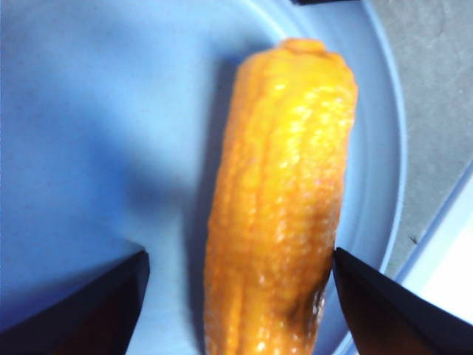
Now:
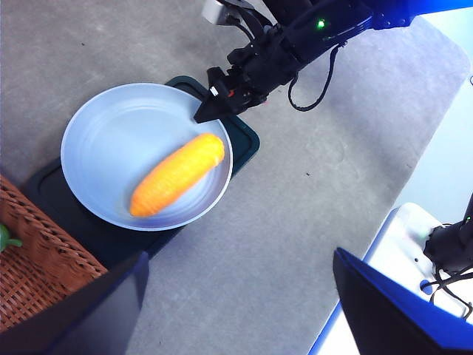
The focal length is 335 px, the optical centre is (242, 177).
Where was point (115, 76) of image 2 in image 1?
out of view
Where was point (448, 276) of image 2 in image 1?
out of view
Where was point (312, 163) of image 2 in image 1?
[395, 34]
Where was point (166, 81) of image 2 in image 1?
out of view
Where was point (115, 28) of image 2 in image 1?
out of view
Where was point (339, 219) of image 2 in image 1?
[426, 130]
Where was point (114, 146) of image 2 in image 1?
out of view
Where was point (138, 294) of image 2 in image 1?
on the gripper
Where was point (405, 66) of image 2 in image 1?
out of view
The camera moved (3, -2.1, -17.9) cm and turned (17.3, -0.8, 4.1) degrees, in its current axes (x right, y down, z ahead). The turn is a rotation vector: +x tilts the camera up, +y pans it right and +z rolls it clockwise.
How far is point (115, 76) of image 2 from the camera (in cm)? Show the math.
Same point in image 1: out of view, so can't triangulate
Estimated depth ≈ 48.2 cm
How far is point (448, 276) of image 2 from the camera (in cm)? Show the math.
Same point in image 1: out of view, so can't triangulate
Estimated depth ≈ 47.8 cm
